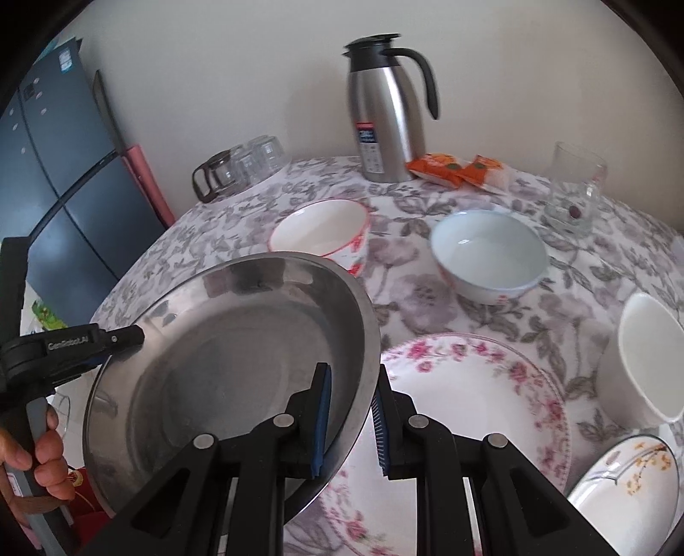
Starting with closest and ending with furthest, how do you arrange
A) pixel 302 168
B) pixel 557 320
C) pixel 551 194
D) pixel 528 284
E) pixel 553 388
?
pixel 553 388
pixel 528 284
pixel 557 320
pixel 551 194
pixel 302 168

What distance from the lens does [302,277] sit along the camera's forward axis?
18.1 centimetres

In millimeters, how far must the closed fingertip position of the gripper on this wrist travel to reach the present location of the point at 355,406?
33

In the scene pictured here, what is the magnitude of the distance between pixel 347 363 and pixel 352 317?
0.084 ft

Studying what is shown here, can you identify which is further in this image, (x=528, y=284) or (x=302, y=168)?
(x=302, y=168)

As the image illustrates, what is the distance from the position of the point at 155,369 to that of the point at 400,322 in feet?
0.752

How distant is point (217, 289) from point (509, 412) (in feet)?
0.838

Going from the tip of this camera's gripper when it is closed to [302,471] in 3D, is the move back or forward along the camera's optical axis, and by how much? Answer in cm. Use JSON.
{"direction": "back", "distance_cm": 6.6}

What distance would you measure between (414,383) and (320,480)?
131 mm

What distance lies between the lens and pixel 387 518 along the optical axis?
132 mm

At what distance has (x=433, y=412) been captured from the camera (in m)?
0.176

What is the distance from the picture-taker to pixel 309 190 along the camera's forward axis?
0.477m

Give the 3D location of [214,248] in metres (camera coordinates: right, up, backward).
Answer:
(-0.236, 0.095, -0.420)

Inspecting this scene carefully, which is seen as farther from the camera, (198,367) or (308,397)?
(198,367)

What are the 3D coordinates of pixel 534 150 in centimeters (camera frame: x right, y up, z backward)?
(36.8, 29.6, -35.2)

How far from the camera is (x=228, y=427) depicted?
14.0 centimetres

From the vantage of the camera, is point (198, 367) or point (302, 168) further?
point (302, 168)

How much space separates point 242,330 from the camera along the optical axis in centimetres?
18.6

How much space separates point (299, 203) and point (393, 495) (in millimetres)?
452

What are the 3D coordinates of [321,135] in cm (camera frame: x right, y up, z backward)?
(-6.4, 42.2, -57.0)

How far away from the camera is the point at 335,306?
0.525ft

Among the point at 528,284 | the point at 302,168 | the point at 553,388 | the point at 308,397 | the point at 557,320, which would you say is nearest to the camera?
the point at 308,397

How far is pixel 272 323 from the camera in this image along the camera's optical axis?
0.599 feet

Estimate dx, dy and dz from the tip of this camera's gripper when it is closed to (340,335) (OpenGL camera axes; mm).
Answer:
(-5, 16, -26)

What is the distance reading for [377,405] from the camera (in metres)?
0.094

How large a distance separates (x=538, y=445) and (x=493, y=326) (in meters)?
0.114

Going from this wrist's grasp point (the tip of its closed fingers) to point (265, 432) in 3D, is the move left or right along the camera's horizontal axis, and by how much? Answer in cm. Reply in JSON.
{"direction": "left", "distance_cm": 2.6}
